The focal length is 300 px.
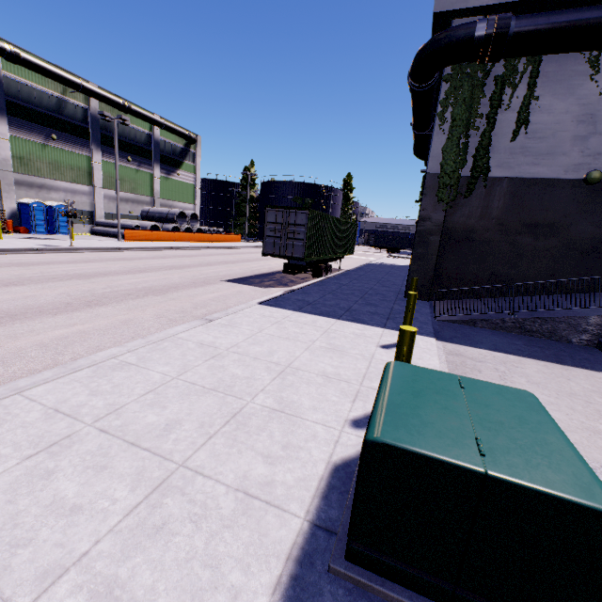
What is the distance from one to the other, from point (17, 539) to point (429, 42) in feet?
48.5

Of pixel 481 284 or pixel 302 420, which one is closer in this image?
pixel 302 420

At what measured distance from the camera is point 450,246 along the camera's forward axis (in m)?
12.1

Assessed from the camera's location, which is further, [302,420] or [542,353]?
[542,353]

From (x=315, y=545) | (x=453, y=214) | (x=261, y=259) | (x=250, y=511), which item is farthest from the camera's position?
(x=261, y=259)

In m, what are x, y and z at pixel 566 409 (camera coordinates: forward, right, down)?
(4.68, 4.13, 1.69)

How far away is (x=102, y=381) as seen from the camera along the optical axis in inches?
162

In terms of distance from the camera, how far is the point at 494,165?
439 inches

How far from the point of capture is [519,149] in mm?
10797

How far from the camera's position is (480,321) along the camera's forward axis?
9078mm

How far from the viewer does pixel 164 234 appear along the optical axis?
30.7 meters

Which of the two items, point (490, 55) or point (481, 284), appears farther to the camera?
point (481, 284)

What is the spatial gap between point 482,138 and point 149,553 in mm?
14142

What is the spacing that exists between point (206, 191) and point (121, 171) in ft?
112

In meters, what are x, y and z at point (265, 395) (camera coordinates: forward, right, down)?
(4.18, -0.49, 1.31)

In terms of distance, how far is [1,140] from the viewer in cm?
2480

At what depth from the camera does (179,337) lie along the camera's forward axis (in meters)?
5.96

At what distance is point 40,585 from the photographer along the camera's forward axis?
1.83 metres

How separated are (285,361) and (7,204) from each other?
110 ft

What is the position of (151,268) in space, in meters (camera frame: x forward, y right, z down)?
(15.45, -7.65, -1.67)

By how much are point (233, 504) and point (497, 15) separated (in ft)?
46.1

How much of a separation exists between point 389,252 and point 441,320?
212 feet

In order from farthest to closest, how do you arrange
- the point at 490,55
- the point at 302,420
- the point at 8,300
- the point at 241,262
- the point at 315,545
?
the point at 241,262 → the point at 490,55 → the point at 8,300 → the point at 302,420 → the point at 315,545
